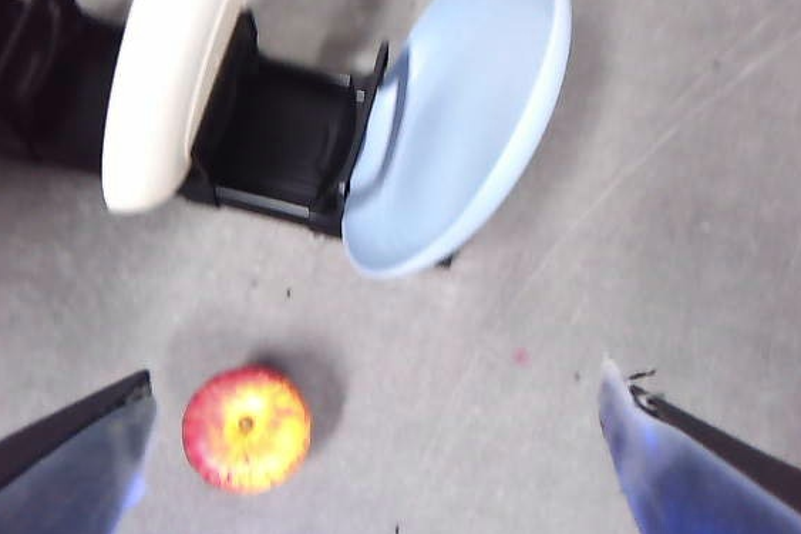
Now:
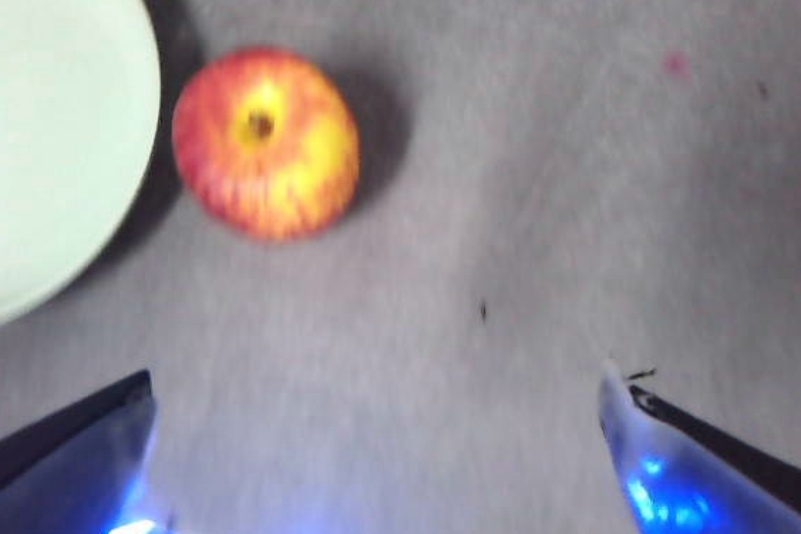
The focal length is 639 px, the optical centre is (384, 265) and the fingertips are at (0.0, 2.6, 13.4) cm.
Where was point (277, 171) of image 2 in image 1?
[258, 460]
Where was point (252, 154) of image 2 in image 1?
[241, 448]
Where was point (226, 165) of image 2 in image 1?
[223, 457]
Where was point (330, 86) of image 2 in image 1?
[294, 396]
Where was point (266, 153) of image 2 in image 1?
[251, 447]
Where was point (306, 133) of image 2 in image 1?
[278, 432]
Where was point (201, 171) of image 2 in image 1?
[204, 461]
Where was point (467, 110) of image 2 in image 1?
[384, 383]
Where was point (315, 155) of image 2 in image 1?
[284, 447]
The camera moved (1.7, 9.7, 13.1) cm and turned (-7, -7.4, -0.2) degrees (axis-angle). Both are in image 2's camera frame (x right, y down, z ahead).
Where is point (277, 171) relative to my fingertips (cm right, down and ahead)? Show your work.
In image 1: (258, 460)
Lens distortion: small
With the camera's turn undone = (258, 460) rotated by (7, 7.4, 0.2) degrees = (344, 374)
Shift in y = 374 − 171 = 203 px
Pixels from centre = 374 − 265 = 109 px
Depth = (focal length × move down − pixels from centre × move ahead) / shift = (639 × 9.7 − 109 × 13.1) / 203 = (6198.3 − 1427.9) / 203 = 4770.4 / 203 = 23.5 cm
Right of the camera = (x − centre x) × depth / focal length = (277 − 384) × 23.5 / 639 = -3.9 cm
Down from the camera = (y − centre y) × depth / focal length = (171 − 265) × 23.5 / 639 = -3.5 cm
Offset = (right, down, depth) − fingertips = (-3.9, -3.5, 23.5) − (0.0, 2.6, 13.4) = (-3.9, -6.1, 10.1) cm
Between the fingers? no
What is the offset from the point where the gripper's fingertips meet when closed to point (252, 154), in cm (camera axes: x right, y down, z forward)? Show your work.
In image 1: (241, 448)
Lens distortion: small
With the camera's turn undone = (241, 448) rotated by (7, 7.4, 0.2) degrees = (328, 363)
Shift in y = 363 − 154 = 209 px
Pixels from centre = 363 − 265 = 98 px
Depth = (focal length × move down − pixels from centre × move ahead) / shift = (639 × 9.7 − 98 × 13.1) / 209 = (6198.3 − 1283.8) / 209 = 4914.5 / 209 = 23.5 cm
Right of the camera = (x − centre x) × depth / focal length = (252 − 384) × 23.5 / 639 = -4.9 cm
Down from the camera = (y − centre y) × depth / focal length = (154 − 265) × 23.5 / 639 = -4.1 cm
Offset = (right, down, depth) − fingertips = (-4.9, -4.1, 23.5) − (0.0, 2.6, 13.4) = (-4.9, -6.7, 10.1) cm
Between the fingers? no
